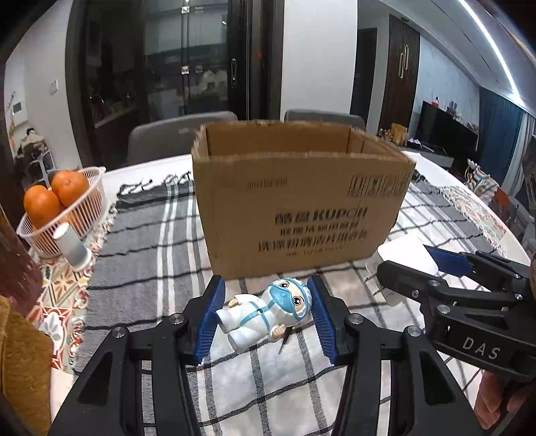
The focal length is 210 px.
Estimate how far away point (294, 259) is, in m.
0.24
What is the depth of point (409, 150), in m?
2.09
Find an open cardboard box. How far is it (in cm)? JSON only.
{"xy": [298, 204], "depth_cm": 18.5}
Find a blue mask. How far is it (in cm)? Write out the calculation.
Position in the image: (284, 300)
Edges: (269, 286), (294, 306)
Apparent size = √((294 − 269)² + (306 − 286)²) = 32 px
Actual size ≈ 1.6 cm
Depth = focal length × actual size ÷ apparent size = 210 × 1.6 ÷ 32 = 10.5 cm
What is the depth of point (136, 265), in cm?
25.1
